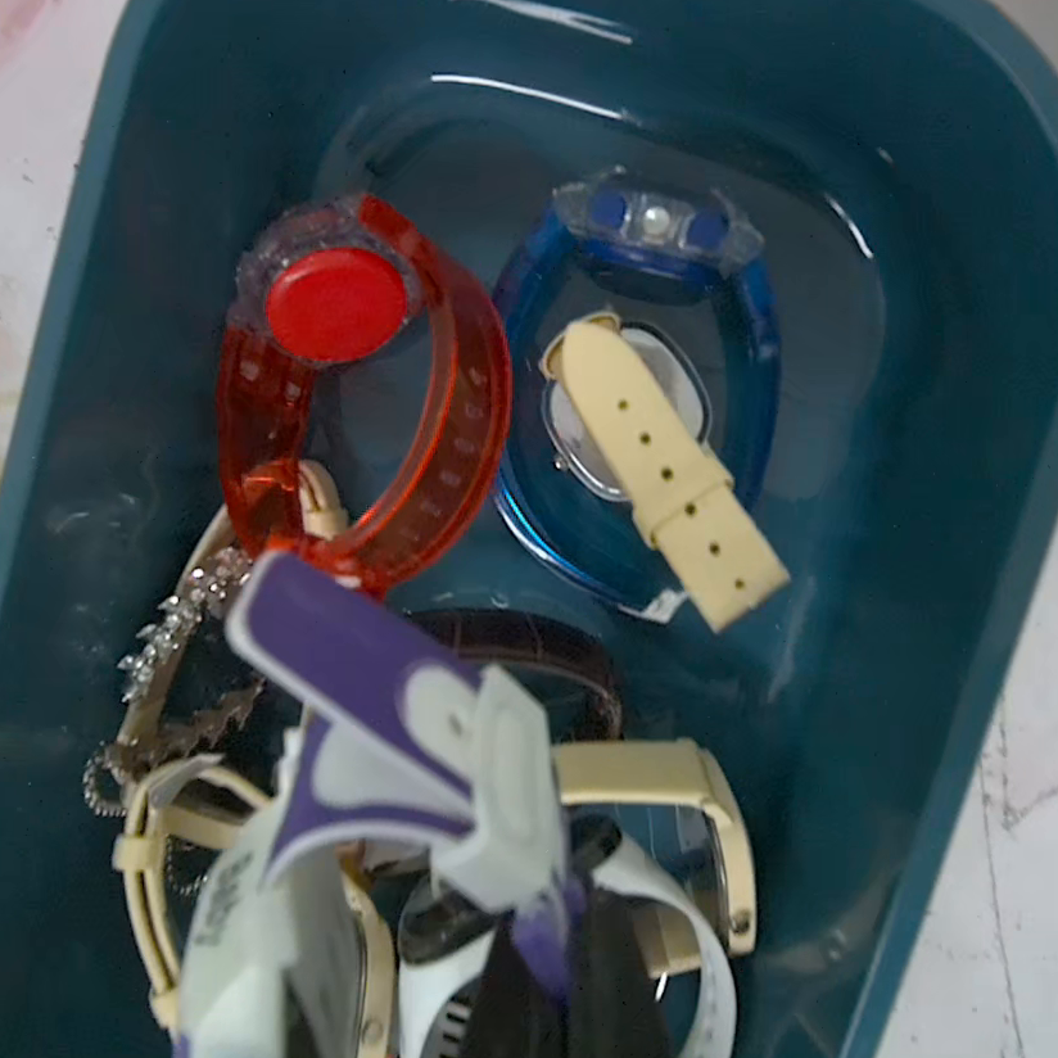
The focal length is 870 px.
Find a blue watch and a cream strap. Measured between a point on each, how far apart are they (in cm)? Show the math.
Blue watch: at (668, 252), depth ≈ 16.3 cm
Cream strap: at (685, 509), depth ≈ 14.2 cm
Difference in the image plane ≈ 4.4 cm
Depth difference = 16.3 - 14.2 = 2.1 cm
Distance = √(difference in the image plane² + depth difference²) = √(4.4² + 2.1²) = 4.9 cm
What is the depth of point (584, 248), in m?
0.17
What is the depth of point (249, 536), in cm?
17.9
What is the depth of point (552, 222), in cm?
16.9
